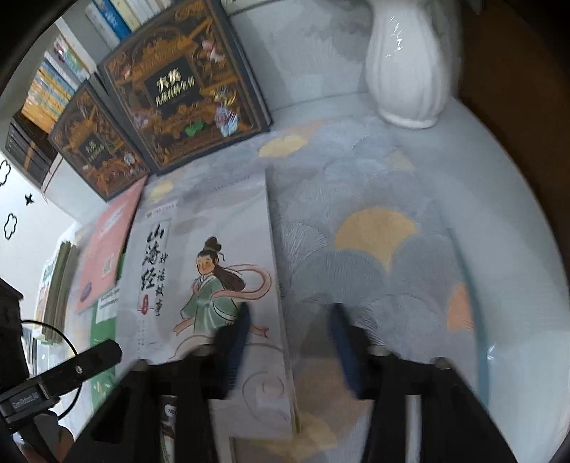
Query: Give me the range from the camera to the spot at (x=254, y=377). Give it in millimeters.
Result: 118
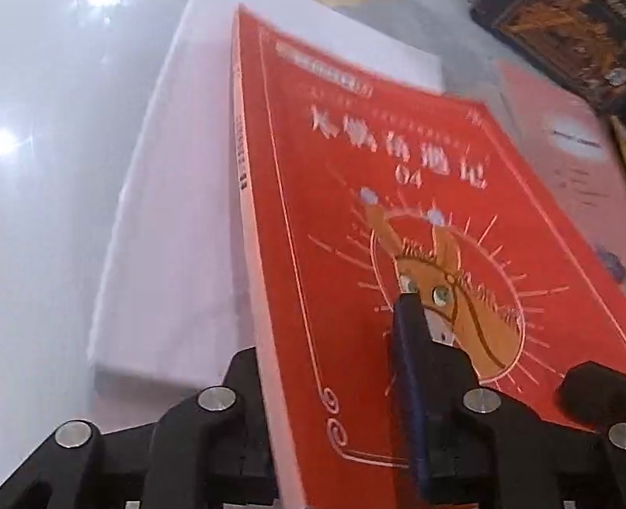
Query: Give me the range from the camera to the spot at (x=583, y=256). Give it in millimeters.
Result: 190
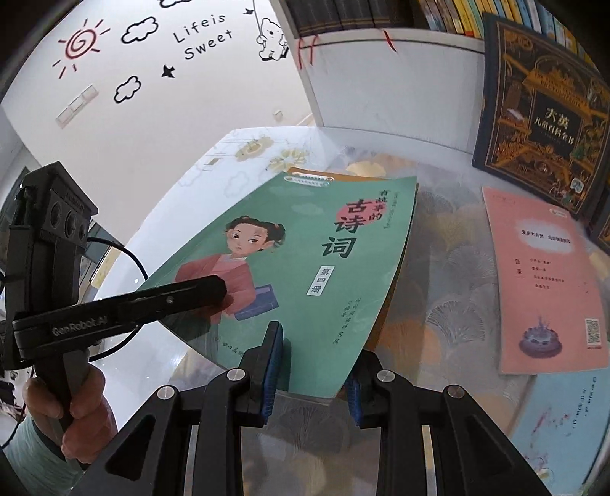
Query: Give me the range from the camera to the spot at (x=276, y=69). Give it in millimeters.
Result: 1302
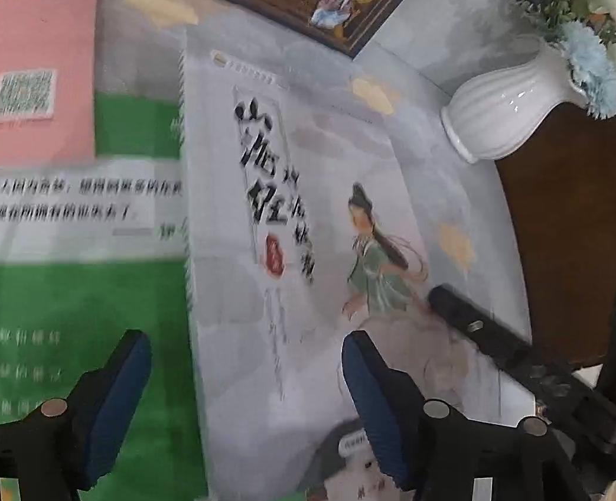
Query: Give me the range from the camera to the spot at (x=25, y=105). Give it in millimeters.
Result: 113
